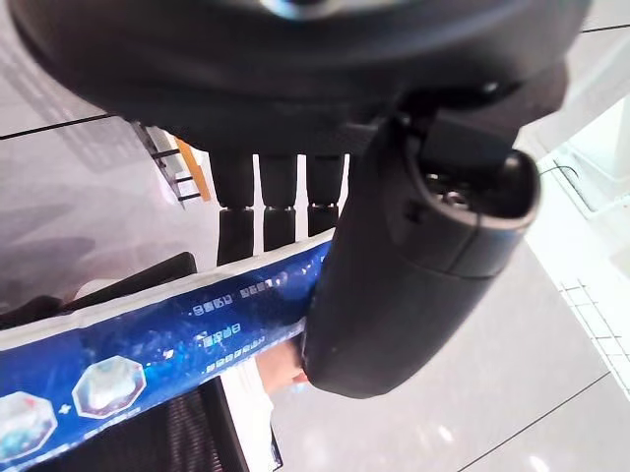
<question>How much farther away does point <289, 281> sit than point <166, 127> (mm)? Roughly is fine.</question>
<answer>46</answer>
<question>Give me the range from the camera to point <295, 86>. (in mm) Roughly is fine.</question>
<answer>47</answer>
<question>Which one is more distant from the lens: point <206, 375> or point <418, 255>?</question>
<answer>point <206, 375></answer>
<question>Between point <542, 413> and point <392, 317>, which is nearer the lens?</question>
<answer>point <392, 317></answer>
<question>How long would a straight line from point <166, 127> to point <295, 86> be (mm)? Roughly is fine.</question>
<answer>31</answer>
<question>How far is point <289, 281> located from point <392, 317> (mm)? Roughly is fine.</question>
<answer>47</answer>
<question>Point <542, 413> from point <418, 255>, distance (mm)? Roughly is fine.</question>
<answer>1549</answer>
